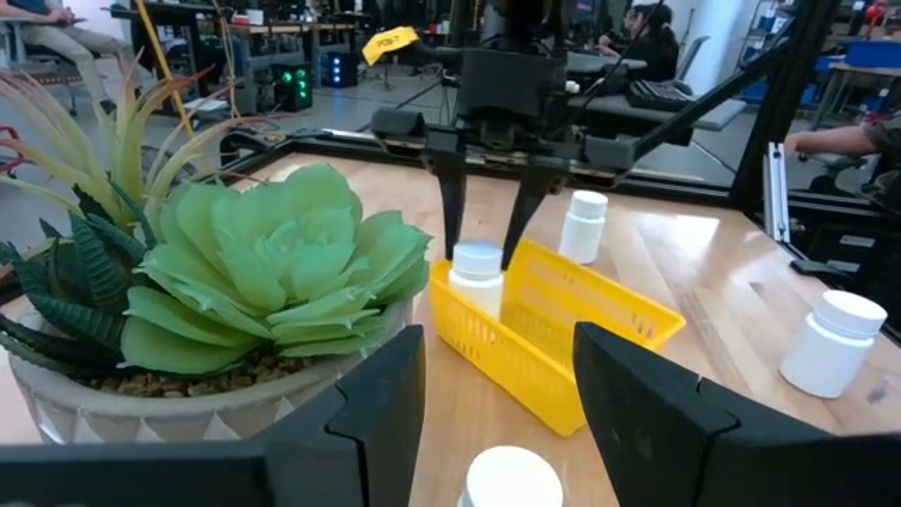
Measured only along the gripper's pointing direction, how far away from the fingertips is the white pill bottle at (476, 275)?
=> Approx. 0.193 m.
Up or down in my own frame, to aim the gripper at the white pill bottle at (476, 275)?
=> Down.
